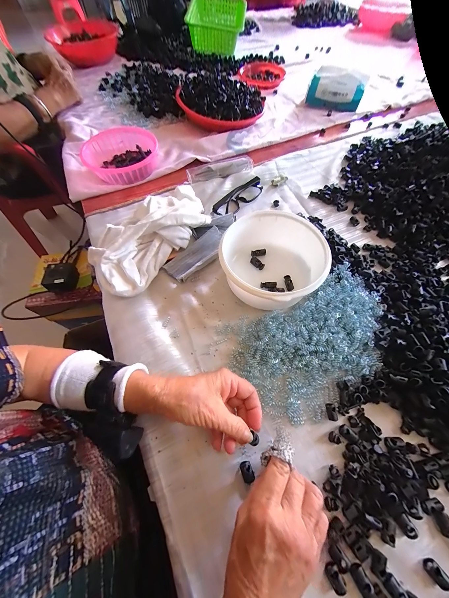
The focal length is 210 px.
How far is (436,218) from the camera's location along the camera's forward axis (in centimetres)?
39.7

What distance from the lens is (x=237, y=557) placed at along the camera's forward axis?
18.2 cm

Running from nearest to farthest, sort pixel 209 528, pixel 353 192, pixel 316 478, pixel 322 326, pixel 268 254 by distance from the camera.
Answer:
1. pixel 209 528
2. pixel 316 478
3. pixel 322 326
4. pixel 268 254
5. pixel 353 192

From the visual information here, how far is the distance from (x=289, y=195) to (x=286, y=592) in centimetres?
57.0

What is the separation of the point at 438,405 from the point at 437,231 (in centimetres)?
31.9

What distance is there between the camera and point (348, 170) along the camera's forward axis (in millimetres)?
511

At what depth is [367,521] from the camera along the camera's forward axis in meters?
0.231

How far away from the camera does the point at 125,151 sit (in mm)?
589

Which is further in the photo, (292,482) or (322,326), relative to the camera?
(322,326)

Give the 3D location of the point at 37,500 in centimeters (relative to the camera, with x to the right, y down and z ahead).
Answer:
(-17.3, 18.6, 19.7)

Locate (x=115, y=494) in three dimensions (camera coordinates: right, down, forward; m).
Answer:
(-0.138, 0.248, 0.271)

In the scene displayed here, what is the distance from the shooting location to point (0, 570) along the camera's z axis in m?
0.166

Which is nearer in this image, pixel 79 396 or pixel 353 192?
pixel 79 396

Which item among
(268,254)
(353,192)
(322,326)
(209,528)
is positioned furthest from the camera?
(353,192)

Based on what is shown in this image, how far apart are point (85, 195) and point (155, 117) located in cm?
43.1

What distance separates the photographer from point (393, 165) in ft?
1.543

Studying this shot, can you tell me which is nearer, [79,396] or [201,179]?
[79,396]

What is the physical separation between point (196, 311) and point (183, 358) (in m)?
0.079

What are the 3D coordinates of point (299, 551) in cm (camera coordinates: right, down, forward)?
(6.2, 20.9, 17.6)

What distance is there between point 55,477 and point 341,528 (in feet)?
0.985

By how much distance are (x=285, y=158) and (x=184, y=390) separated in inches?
23.16

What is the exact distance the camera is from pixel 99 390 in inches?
9.22

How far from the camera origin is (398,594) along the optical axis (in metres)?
0.205
